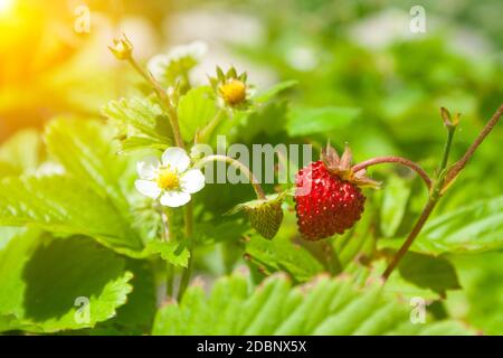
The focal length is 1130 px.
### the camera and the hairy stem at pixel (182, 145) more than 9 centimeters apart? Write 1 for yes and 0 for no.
1

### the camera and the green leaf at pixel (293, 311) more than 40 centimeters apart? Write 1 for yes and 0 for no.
0

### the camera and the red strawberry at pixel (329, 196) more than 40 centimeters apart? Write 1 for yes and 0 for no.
0

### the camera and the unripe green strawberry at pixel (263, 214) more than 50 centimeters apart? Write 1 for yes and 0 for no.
0

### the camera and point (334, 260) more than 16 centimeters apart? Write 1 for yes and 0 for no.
1

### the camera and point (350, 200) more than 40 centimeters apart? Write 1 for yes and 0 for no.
0

